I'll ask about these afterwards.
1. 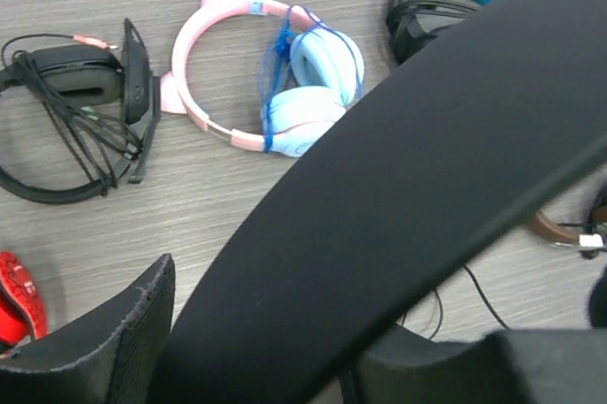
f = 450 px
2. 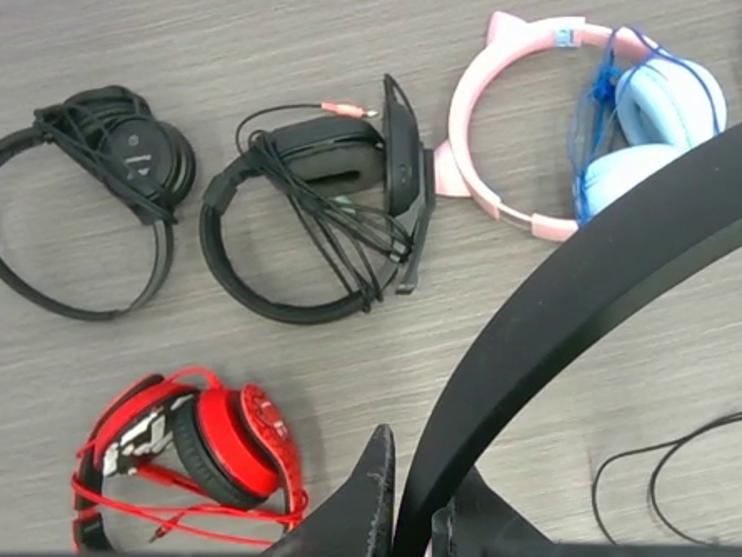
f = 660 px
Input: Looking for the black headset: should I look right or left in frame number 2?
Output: left
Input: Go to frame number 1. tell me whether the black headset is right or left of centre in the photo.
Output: left
